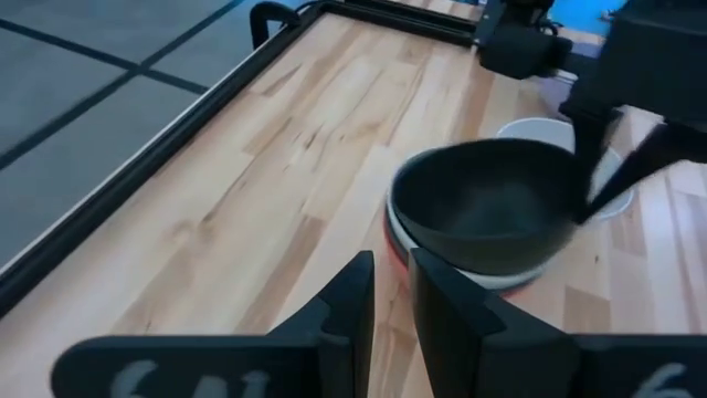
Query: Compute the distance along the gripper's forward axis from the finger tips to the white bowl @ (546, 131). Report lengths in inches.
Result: roughly 13.2 in
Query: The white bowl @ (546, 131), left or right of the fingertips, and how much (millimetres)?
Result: right by 216 mm
